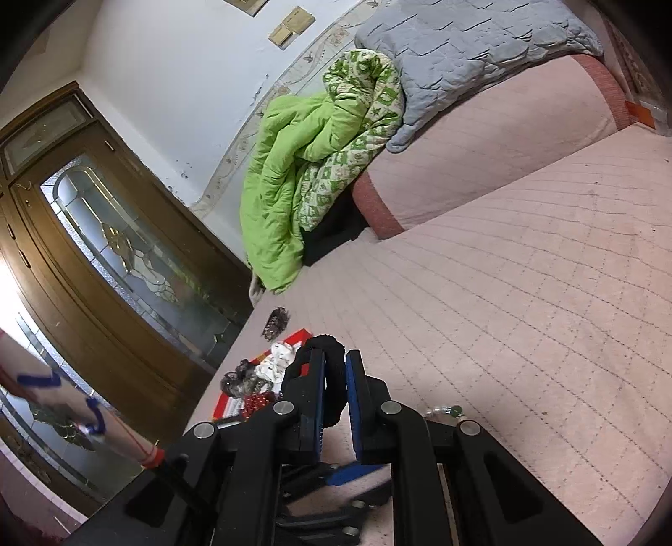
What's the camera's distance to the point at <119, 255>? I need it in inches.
approx. 35.5 in

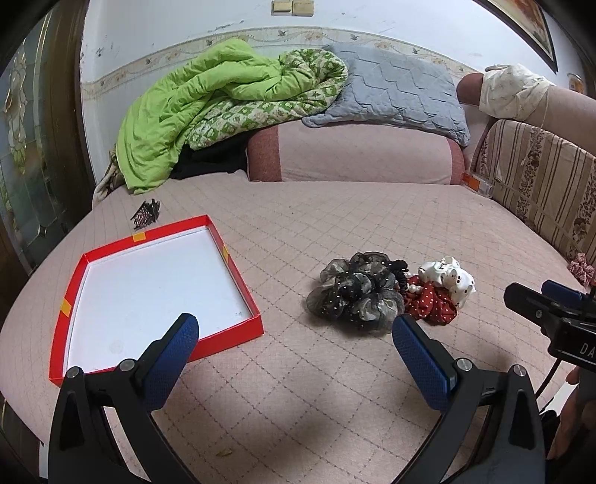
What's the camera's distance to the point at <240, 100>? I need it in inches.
approx. 24.7 in

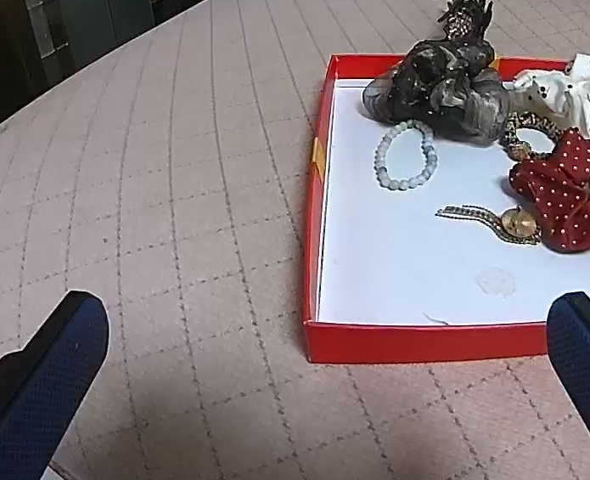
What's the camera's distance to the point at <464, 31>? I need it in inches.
approx. 18.1 in

